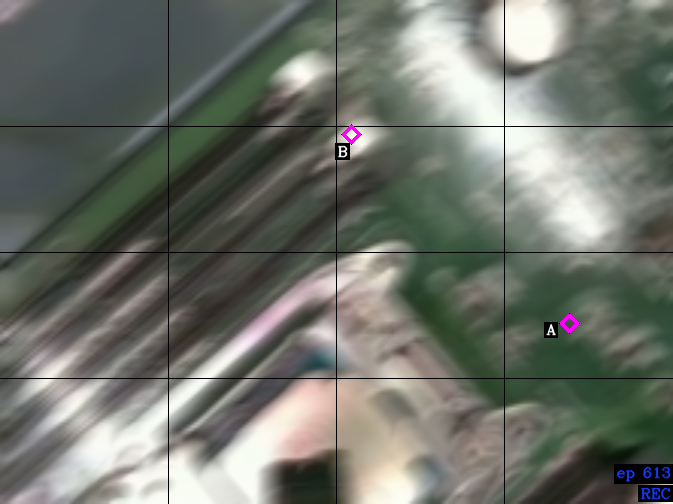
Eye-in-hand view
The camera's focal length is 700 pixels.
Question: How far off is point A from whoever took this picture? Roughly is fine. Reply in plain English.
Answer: From the lens, point A is about 19 cm away.

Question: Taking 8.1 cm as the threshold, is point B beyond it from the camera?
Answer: yes

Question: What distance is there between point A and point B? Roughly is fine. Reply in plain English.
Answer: Measured point to point, point A and point B are 8 cm apart.

